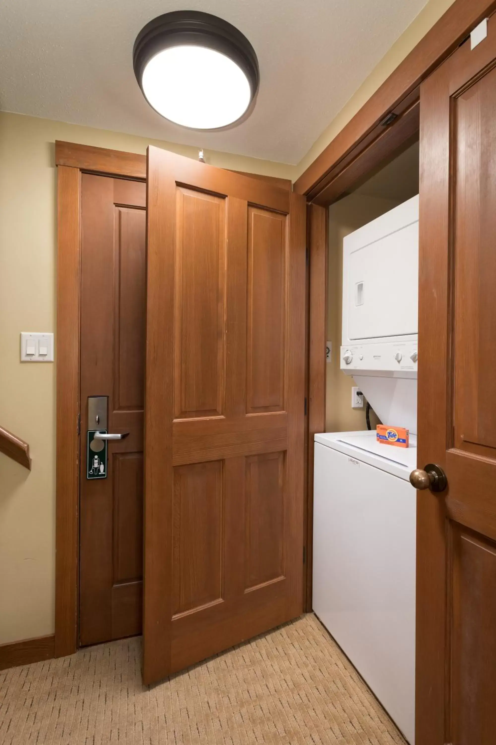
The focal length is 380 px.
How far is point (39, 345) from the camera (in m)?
1.614
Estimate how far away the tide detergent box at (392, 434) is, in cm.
160.5
